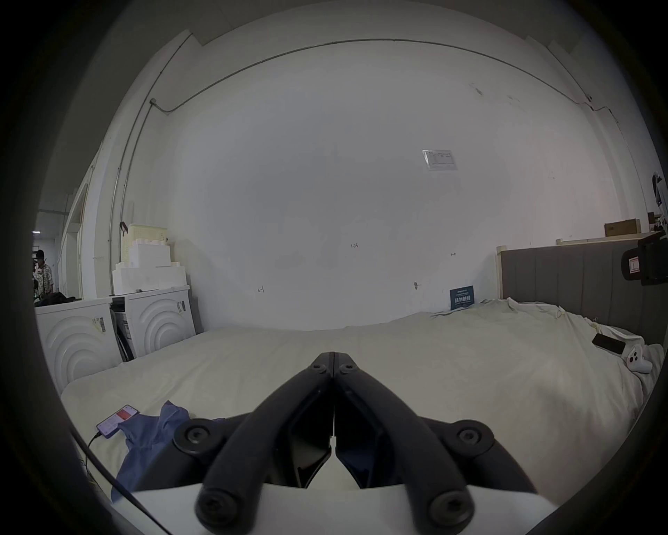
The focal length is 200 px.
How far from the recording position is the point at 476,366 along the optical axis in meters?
0.430

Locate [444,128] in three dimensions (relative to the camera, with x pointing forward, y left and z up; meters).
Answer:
(1.051, -0.800, 1.018)

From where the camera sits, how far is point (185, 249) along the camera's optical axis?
4.397 feet

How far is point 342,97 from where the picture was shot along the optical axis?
1.136m

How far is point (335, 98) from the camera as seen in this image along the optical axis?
1.142 meters

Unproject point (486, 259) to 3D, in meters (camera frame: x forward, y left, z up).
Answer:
(1.048, -0.996, 0.058)

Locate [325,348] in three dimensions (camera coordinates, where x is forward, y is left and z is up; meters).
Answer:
(0.802, 0.038, -0.343)

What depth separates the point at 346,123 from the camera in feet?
3.747

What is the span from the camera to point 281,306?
1226 mm

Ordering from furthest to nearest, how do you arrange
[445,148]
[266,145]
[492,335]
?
[266,145], [445,148], [492,335]

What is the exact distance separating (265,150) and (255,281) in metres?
0.949

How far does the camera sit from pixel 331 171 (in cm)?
116.7

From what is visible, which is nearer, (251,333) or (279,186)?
(251,333)

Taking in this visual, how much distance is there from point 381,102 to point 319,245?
3.882 feet

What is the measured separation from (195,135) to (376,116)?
5.552 ft

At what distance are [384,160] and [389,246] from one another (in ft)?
1.850

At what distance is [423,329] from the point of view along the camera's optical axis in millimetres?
827

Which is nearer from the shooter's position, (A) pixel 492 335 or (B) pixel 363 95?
(A) pixel 492 335

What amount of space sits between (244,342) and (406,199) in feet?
4.085

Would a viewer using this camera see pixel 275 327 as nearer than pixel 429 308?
No

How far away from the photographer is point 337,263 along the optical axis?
3.857 feet

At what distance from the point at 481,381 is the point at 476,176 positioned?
4.263ft

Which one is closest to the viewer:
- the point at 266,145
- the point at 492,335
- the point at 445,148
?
the point at 492,335
